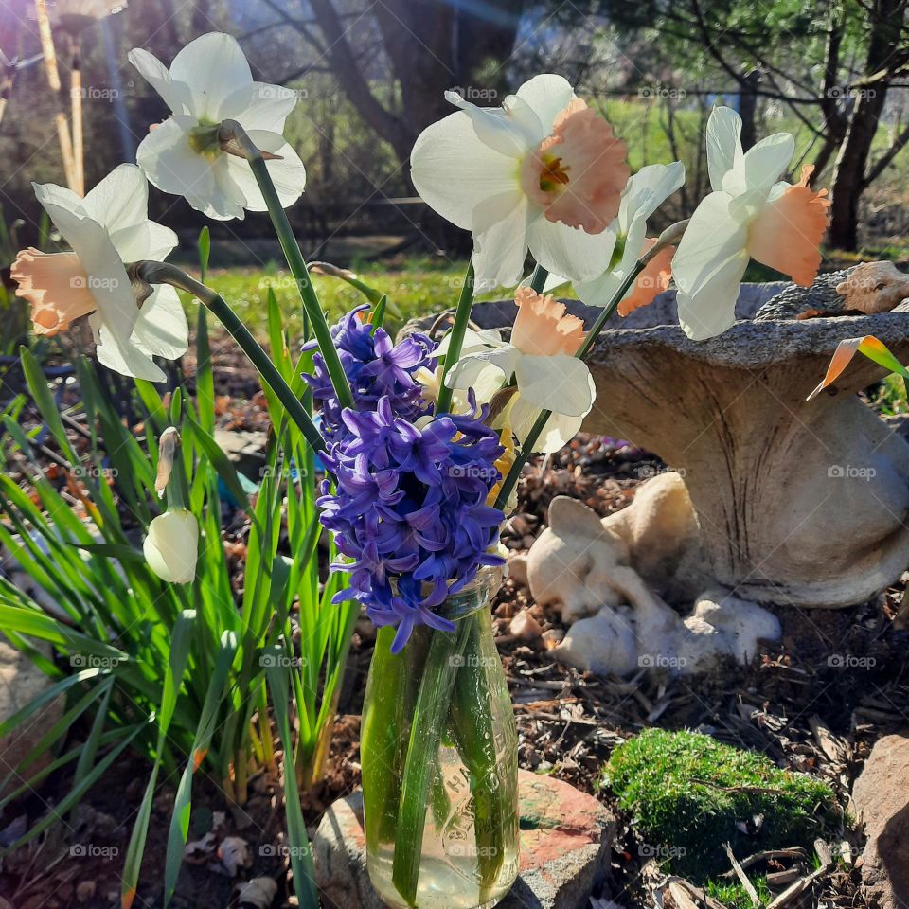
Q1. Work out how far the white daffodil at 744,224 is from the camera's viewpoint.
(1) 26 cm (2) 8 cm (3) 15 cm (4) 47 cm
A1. (4)

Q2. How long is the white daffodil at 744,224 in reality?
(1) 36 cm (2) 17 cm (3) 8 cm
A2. (3)

